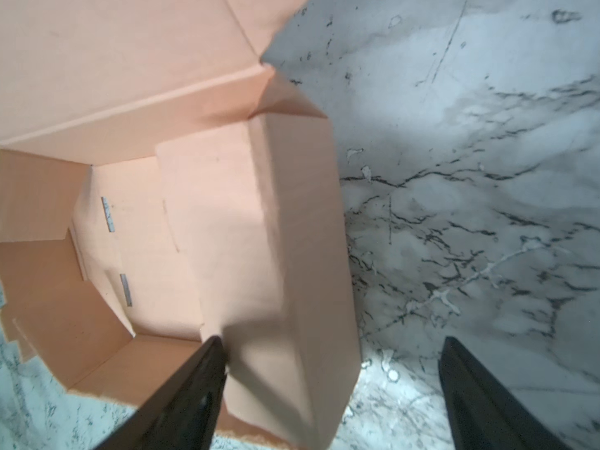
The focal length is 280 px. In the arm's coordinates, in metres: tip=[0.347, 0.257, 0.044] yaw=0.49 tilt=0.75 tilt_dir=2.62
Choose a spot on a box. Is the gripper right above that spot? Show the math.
Box: pixel (226, 208)
Spot straight below the gripper: (337, 356)
Error right in the image ≈ -0.023 m
Error up in the image ≈ 0.045 m
Image right, in the arm's axes = (cos(yaw), sin(yaw)) = (cos(0.49), sin(0.49)) = (0.882, 0.471)
Image up, in the arm's axes = (-sin(yaw), cos(yaw)) = (-0.471, 0.882)
Move = error right × image right + error up × image up = -0.023 × (0.882, 0.471) + 0.045 × (-0.471, 0.882) = (-0.041, 0.029) m
Target = tip + move = (0.347, 0.257) + (-0.041, 0.029) = (0.306, 0.286) m
Distance to move = √((-0.041)² + 0.029²) = 0.050 m
Lined up (within 0.02 m)? 0.050 ≥ 0.02, so no
